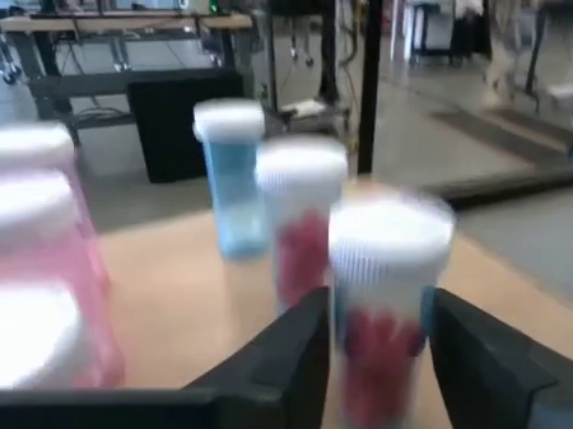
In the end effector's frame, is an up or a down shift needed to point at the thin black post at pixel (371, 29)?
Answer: up
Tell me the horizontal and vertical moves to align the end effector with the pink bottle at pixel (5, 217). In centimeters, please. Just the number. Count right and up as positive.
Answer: (-8.3, 2.8)
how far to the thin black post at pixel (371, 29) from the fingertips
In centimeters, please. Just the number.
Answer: 17.2
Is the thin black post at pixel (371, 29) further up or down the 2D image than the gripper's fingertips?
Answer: up
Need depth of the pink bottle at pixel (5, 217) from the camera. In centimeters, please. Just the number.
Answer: 8.9
